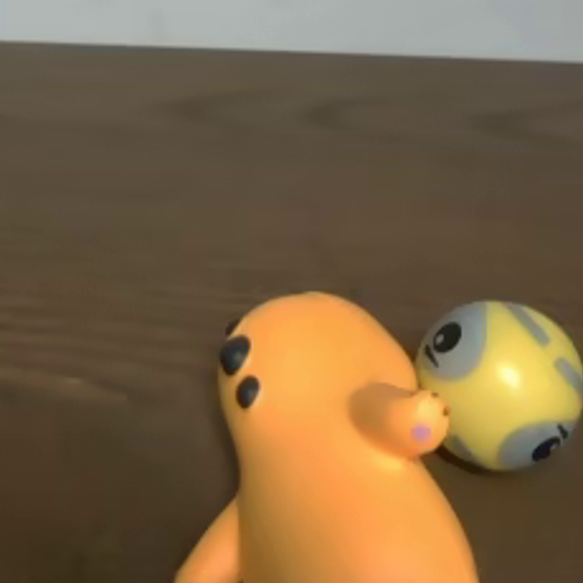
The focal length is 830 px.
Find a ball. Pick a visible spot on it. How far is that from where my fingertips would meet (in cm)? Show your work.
Where the fingertips would meet: at (206, 467), depth ≈ 9.5 cm
Ball: at (498, 356), depth ≈ 27.2 cm
Forward = object depth − fingertip depth = 27.2 − 9.5 = 17.7 cm
Right of the fingertips ≈ 9.5 cm
Down from the fingertips ≈ 2.6 cm
Straight-line distance = √(forward² + right² + down²) = √(17.7² + 9.5² + 2.6²) = 20.3 cm
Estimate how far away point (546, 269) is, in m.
0.398
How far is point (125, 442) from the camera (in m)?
0.305
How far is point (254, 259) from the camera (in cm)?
40.0
